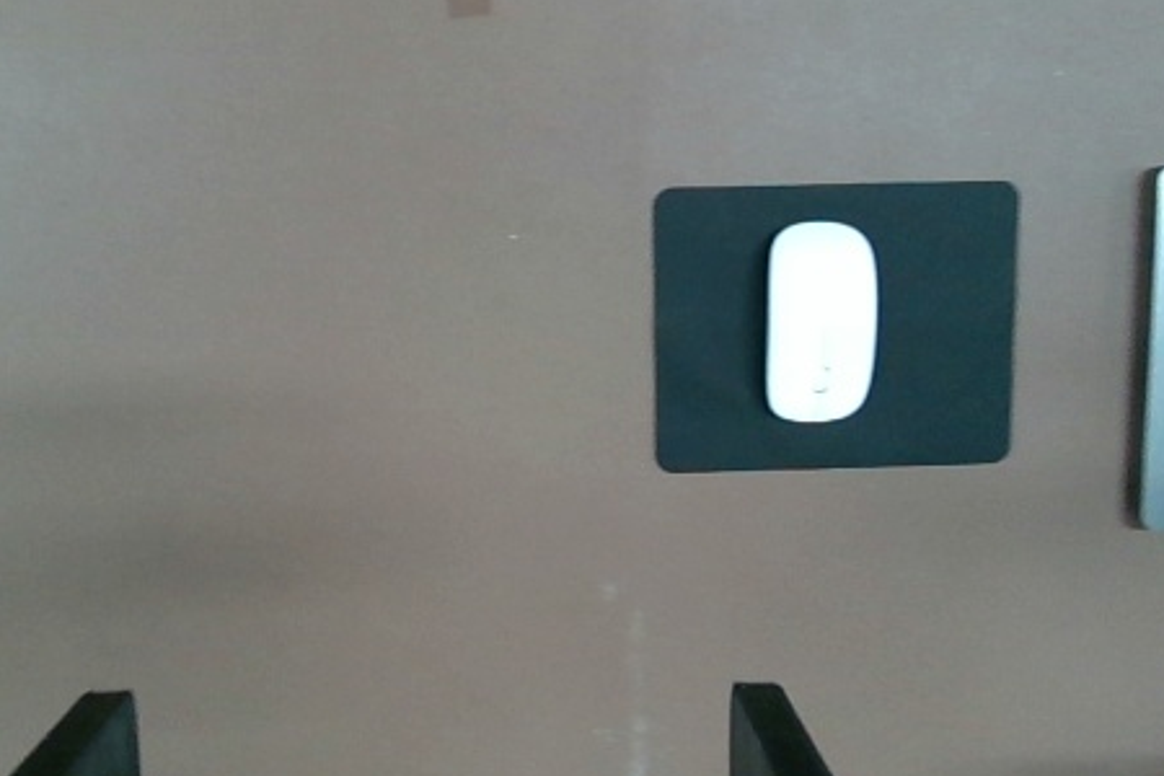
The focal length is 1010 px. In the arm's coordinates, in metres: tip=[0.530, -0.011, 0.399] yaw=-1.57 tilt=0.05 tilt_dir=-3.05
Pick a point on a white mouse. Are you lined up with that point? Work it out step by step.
White mouse: pixel (821, 322)
Spot straight below the gripper: (481, 342)
Gap right in the image ≈ 0.190 m
Gap up in the image ≈ 0.009 m
Image right, in the arm's axes = (cos(yaw), sin(yaw)) = (cos(-1.57), sin(-1.57)) = (0.001, -1.000)
Image up, in the arm's axes = (-sin(yaw), cos(yaw)) = (1.000, 0.001)
Move = gap right * image right + gap up * image up = 0.190 * (0.001, -1.000) + 0.009 * (1.000, 0.001) = (0.009, -0.190) m
Target = tip + move = (0.530, -0.011) + (0.009, -0.190) = (0.539, -0.201) m
Length of the move = sqrt(0.009^2 + (-0.190)^2) = 0.190 m
Lined up (within 0.02 m)? 0.190 >= 0.02, so no
